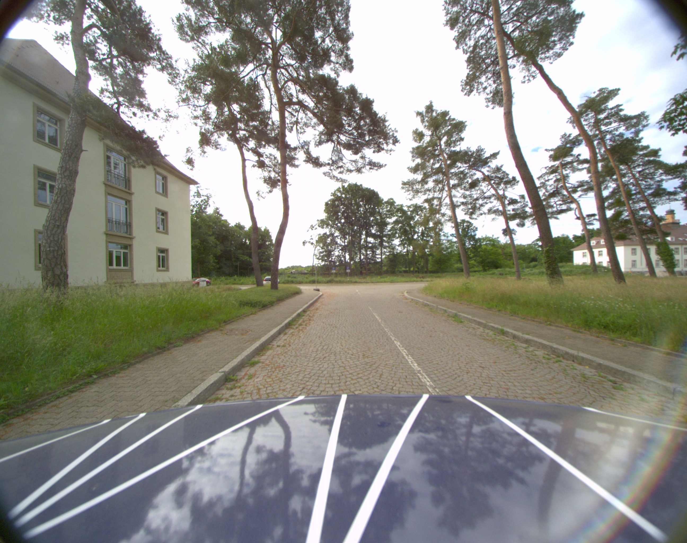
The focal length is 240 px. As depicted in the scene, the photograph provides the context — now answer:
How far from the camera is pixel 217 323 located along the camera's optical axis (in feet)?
23.2

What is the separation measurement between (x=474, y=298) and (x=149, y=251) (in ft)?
82.0

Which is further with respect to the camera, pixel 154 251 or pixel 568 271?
pixel 568 271

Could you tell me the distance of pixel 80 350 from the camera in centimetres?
399

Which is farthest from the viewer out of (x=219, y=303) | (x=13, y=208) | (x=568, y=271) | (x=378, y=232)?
(x=378, y=232)

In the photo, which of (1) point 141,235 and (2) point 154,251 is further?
(2) point 154,251

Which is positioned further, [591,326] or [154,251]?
[154,251]

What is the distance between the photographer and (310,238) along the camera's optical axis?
77485 mm

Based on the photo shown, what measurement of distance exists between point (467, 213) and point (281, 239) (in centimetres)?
2541

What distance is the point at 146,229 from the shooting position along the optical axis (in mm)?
20486

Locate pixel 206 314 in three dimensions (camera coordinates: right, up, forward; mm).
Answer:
(-4134, -1193, 7221)

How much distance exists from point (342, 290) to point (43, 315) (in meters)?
20.2

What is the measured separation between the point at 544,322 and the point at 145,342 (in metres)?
9.85

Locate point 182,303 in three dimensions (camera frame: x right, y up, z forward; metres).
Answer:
(-4.41, -0.78, 6.56)

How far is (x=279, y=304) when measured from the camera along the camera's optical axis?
12.8 meters

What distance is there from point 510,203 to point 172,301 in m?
34.9

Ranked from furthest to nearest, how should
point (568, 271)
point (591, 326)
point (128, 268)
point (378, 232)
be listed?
point (378, 232) → point (568, 271) → point (128, 268) → point (591, 326)

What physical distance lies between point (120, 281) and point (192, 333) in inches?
701

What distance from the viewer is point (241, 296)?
12165mm

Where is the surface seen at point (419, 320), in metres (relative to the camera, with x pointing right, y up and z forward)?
(2.67, -1.67, 8.65)

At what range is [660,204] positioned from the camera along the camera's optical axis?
33.3 metres

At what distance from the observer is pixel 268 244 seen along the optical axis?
223 feet

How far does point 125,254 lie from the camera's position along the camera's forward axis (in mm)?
18883
